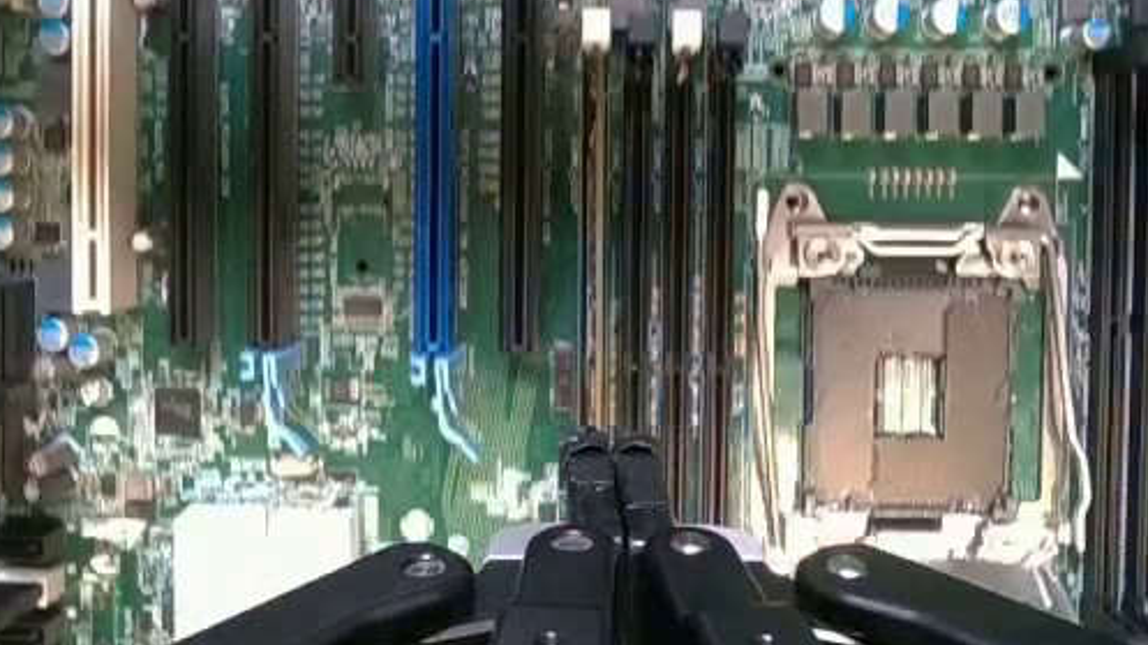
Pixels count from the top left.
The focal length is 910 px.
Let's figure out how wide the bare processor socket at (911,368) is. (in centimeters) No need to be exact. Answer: 5 cm
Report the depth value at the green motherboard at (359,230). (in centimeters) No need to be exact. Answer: 23 cm
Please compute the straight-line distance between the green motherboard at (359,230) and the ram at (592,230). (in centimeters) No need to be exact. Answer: 6 cm
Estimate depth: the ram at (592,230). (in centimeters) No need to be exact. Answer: 22 cm
